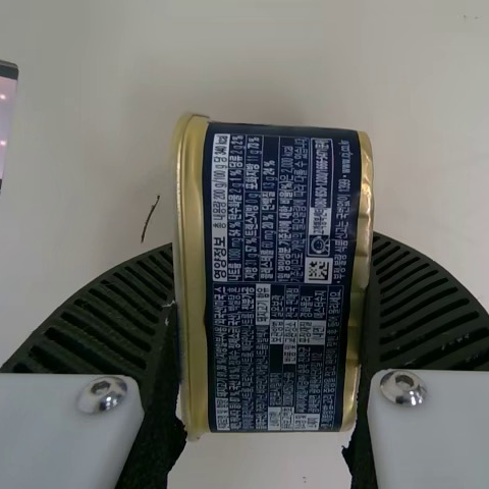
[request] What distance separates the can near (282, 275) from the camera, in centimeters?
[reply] 9.9 cm
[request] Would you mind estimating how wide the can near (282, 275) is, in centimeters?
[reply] 4.8 cm
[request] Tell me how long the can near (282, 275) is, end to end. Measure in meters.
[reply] 0.082 m
